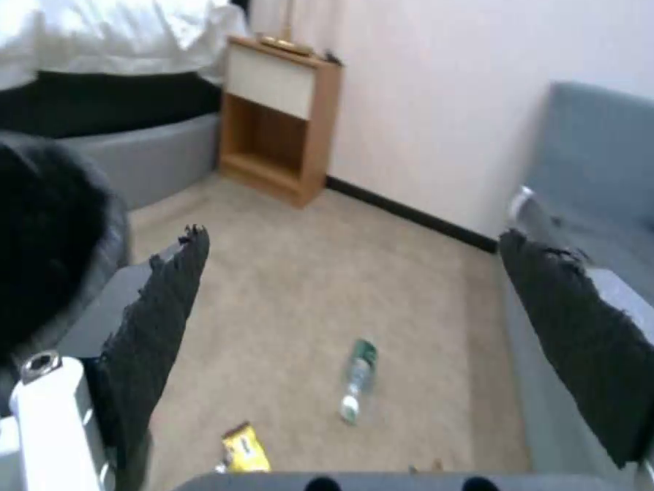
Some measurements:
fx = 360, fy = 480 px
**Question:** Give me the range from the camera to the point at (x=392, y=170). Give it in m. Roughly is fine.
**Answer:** 1.64

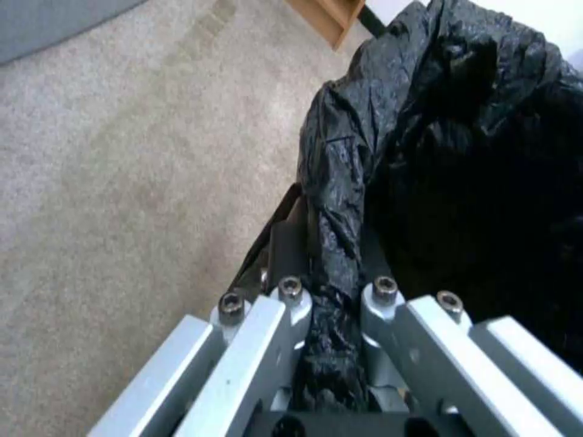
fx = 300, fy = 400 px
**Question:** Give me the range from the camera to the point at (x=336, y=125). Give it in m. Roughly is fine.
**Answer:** 0.11

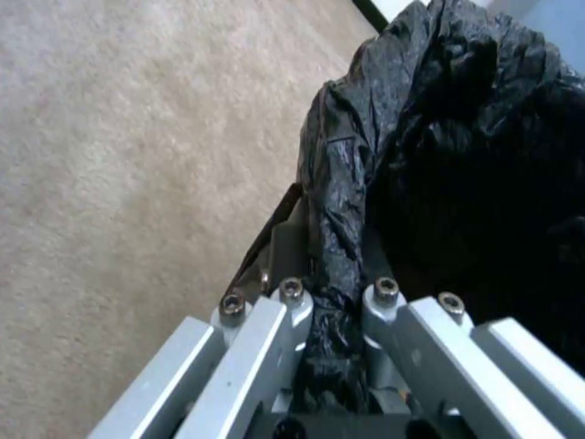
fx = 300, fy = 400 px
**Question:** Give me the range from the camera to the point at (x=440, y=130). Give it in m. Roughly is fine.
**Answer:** 0.17

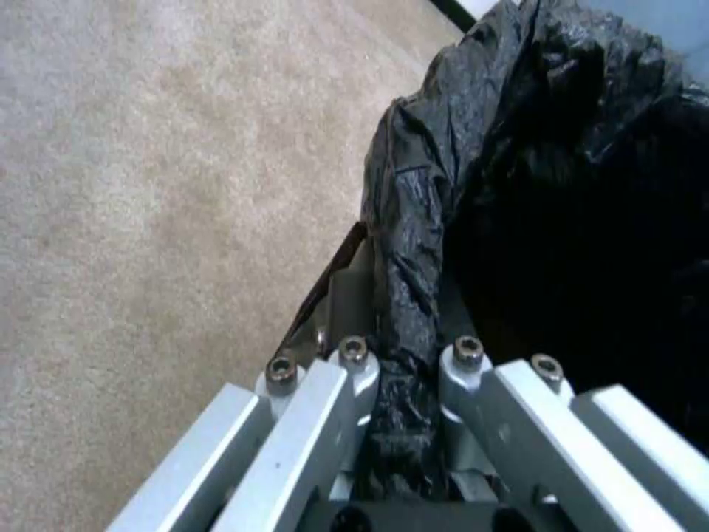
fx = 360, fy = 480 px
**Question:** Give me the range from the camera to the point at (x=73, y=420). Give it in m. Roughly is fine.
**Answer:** 0.30

